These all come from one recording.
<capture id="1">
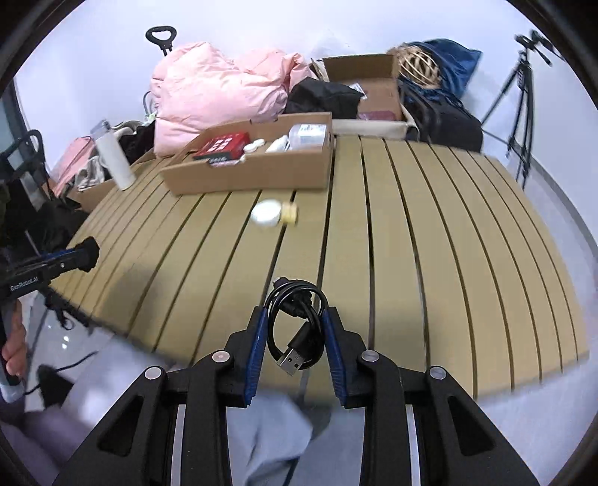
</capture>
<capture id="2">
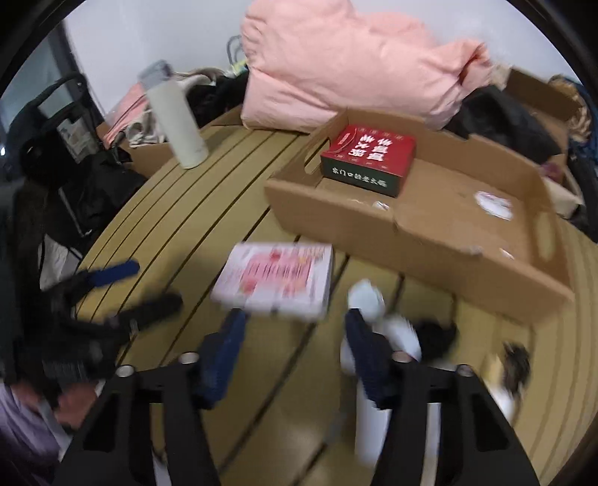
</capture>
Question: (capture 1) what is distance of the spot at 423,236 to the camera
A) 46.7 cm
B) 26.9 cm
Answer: B

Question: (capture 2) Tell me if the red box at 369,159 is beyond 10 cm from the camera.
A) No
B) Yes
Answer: B

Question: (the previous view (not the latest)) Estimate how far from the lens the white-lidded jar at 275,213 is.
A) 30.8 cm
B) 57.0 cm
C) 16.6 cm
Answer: A

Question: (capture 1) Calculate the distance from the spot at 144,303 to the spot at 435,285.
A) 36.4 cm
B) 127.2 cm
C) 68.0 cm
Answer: A

